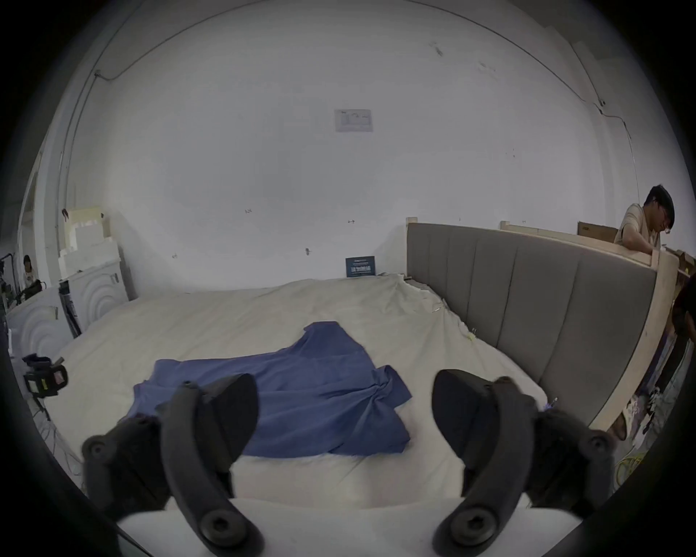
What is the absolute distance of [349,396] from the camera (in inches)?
14.22

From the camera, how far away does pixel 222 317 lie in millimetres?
754

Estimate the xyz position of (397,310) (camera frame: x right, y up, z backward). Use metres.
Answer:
(0.177, -0.112, -0.716)

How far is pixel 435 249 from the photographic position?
2.532 ft

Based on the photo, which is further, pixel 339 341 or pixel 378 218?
pixel 378 218

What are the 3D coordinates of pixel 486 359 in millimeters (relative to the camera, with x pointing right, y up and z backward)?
(326, -190, -392)

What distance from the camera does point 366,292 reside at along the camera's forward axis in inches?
36.56

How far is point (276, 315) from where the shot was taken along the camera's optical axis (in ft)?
2.500

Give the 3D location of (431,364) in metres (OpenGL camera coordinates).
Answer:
(0.195, -0.200, -0.431)

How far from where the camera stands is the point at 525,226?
1.282 metres

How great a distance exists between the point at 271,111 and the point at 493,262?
1376 millimetres

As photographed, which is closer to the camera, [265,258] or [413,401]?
[413,401]

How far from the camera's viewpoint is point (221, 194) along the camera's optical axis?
1.045 meters

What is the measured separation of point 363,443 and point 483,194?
1575 millimetres

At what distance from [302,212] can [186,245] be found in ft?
2.760

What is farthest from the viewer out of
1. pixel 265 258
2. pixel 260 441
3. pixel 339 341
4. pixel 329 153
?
pixel 265 258

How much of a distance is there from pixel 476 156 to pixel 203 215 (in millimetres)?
1886

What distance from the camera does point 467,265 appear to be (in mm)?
558

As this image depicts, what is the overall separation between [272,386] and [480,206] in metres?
1.565

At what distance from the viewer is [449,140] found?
106.5cm

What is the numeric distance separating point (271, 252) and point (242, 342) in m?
0.704

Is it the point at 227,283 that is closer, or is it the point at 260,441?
the point at 260,441

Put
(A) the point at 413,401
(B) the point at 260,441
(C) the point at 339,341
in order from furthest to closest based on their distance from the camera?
(C) the point at 339,341, (A) the point at 413,401, (B) the point at 260,441
